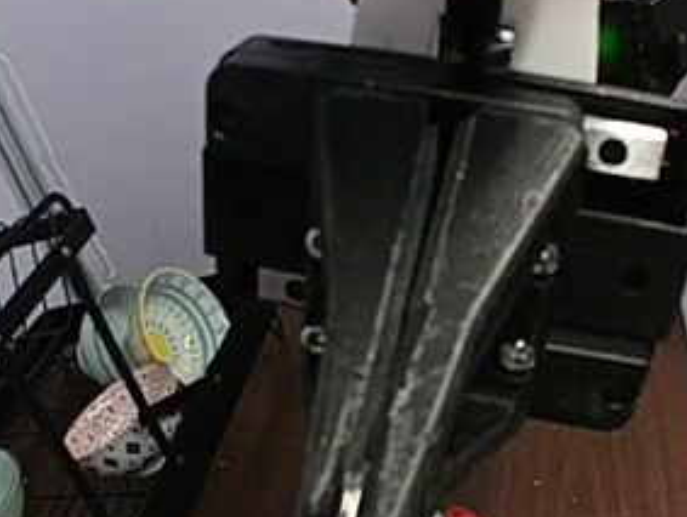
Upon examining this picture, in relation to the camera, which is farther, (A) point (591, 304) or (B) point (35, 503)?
(B) point (35, 503)

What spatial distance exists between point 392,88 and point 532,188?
0.034 meters

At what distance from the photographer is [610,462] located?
1.753ft

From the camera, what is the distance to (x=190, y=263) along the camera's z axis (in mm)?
976

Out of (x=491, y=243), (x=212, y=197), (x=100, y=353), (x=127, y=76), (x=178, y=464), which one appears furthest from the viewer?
(x=127, y=76)

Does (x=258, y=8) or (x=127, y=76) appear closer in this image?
(x=258, y=8)

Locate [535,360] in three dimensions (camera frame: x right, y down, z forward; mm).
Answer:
(37, 20, 153)

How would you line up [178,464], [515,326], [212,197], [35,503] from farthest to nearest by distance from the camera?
[35,503], [178,464], [212,197], [515,326]

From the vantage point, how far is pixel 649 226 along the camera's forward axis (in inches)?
5.92

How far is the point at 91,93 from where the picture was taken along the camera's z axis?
0.875m

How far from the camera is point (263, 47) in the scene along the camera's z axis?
0.157 metres

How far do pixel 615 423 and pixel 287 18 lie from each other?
0.676 metres

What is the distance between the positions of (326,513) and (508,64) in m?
0.099

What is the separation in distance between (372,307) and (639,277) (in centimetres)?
7.1

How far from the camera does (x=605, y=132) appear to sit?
5.97 inches

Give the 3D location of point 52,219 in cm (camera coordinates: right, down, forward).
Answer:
(-20.4, -2.6, 54.9)

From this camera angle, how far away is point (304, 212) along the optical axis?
163mm

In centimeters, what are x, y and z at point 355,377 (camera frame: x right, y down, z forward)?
(0.2, 1.6, 10.7)

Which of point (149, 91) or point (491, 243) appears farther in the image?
point (149, 91)

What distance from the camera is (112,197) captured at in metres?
0.950

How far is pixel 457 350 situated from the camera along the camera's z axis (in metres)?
0.109

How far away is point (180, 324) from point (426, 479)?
68.2 centimetres

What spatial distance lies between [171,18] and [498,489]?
559 mm
